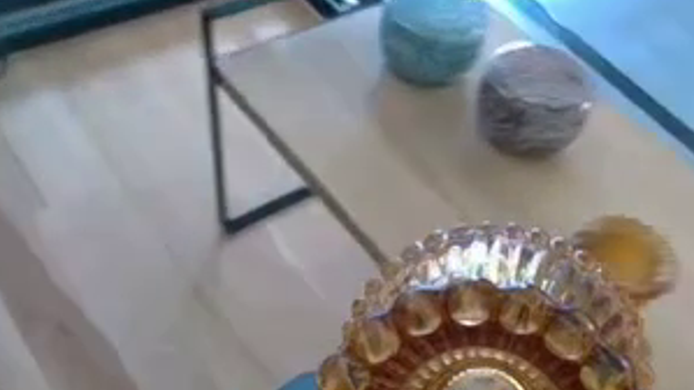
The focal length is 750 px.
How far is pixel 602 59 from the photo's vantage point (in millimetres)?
2181

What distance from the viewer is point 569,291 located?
8.6cm

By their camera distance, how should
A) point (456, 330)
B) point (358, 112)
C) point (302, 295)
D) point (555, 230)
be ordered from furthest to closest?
point (302, 295)
point (358, 112)
point (555, 230)
point (456, 330)

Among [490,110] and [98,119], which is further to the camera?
[98,119]

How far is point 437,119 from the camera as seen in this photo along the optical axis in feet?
1.455

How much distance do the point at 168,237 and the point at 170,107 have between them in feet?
0.452

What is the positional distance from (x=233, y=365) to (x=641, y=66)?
1.991m

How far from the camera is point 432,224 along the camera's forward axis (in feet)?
1.278

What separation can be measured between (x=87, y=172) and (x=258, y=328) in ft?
0.623

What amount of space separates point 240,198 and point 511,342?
0.511m

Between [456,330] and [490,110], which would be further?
[490,110]

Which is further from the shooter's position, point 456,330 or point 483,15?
point 483,15

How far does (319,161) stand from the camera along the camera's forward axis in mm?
413

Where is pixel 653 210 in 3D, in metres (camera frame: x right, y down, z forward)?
(0.172, 0.008, 0.414)

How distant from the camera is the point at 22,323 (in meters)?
0.492

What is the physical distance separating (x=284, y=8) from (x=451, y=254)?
2.266ft

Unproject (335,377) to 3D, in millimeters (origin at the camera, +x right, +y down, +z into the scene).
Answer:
(-1, 20, 82)

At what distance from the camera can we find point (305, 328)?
0.510 meters

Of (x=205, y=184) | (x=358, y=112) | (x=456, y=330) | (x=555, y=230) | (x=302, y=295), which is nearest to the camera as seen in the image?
(x=456, y=330)

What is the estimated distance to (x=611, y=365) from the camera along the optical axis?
0.257ft

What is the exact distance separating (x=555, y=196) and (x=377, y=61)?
14.0 centimetres

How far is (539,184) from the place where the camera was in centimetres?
41.7

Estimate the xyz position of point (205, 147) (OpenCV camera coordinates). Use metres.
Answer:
(-0.112, -0.037, 0.615)
